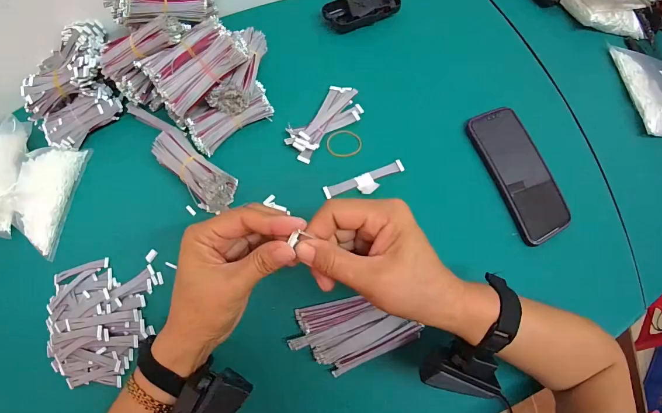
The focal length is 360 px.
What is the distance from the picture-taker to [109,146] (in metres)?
0.391

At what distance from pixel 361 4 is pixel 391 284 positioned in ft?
1.311

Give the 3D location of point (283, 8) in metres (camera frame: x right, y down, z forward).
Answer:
(-0.059, -0.290, 0.467)

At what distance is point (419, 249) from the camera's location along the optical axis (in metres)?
0.227

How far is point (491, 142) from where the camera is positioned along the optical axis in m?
0.382

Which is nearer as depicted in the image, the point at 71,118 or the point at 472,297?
the point at 472,297

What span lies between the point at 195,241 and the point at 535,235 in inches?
13.22

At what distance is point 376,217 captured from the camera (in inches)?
9.05

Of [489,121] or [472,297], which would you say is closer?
[472,297]

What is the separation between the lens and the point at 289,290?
0.342 m

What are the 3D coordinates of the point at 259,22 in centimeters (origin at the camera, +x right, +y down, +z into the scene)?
(-9.3, -26.5, 46.0)

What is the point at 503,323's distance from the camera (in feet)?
0.774

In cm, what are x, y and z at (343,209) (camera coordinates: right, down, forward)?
(0.8, 0.2, 23.4)

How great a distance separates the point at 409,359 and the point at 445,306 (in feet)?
0.390

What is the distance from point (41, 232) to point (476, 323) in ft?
1.579

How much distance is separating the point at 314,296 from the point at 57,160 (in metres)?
0.358

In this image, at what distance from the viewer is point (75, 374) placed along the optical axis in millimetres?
295

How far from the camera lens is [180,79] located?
12.62 inches

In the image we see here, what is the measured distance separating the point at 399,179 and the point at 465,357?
7.60 inches

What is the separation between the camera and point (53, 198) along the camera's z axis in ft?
1.133

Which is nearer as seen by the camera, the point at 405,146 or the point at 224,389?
the point at 224,389
